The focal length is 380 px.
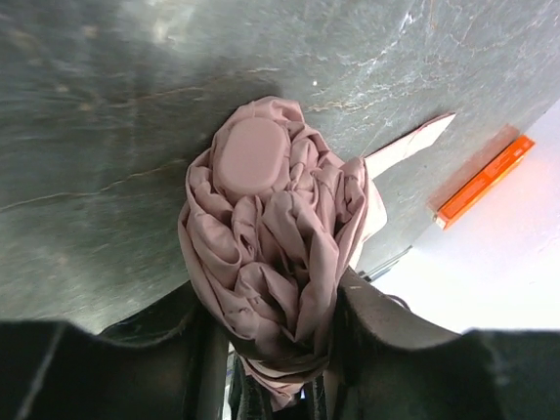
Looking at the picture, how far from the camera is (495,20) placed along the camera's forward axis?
0.560 feet

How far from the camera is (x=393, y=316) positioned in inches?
3.06

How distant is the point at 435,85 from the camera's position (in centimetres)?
18.4

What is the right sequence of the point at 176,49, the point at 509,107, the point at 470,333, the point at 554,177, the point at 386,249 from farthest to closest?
the point at 554,177 → the point at 386,249 → the point at 509,107 → the point at 176,49 → the point at 470,333

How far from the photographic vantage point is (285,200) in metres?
0.091

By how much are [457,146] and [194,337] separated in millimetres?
313

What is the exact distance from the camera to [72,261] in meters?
0.104

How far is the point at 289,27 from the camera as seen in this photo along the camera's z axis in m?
0.091

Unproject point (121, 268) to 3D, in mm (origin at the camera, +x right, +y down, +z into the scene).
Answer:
(-51, 19, 123)

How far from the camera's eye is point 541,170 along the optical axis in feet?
2.093

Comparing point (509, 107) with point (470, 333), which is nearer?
point (470, 333)

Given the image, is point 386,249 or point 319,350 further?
point 386,249

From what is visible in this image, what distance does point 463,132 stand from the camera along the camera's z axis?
12.00 inches

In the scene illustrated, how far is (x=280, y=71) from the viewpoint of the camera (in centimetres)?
10.1

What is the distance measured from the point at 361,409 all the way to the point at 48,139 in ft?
0.254

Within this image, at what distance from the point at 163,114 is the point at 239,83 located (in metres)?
0.021

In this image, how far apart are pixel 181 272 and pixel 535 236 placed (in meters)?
0.698

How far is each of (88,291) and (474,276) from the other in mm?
750

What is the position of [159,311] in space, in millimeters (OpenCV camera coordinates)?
(-26, 22, 83)

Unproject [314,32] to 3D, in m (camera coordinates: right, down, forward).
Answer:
(0.009, -0.046, 0.098)

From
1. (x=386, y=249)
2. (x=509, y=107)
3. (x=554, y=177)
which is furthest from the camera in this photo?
(x=554, y=177)

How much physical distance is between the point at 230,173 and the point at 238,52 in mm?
28
